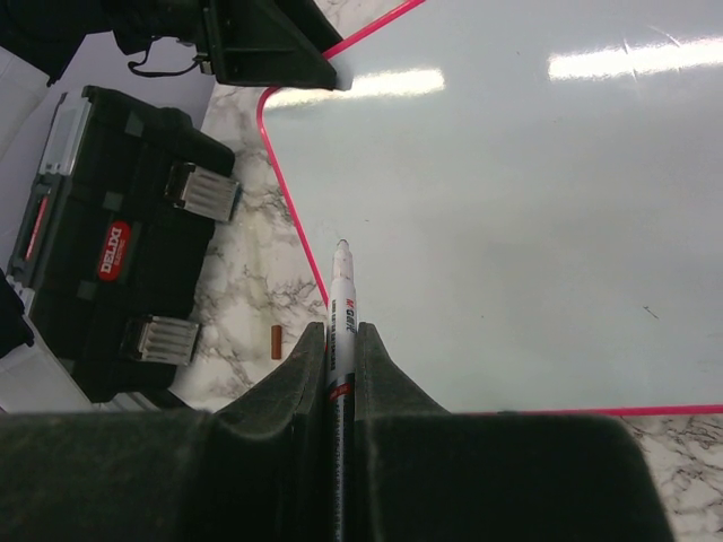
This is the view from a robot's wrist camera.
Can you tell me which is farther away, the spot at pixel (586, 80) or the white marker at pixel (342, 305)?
the spot at pixel (586, 80)
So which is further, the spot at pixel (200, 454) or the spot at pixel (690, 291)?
the spot at pixel (690, 291)
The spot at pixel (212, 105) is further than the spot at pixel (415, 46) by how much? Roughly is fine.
roughly 0.51 meters
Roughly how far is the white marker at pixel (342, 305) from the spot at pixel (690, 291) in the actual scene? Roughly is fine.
roughly 0.22 meters
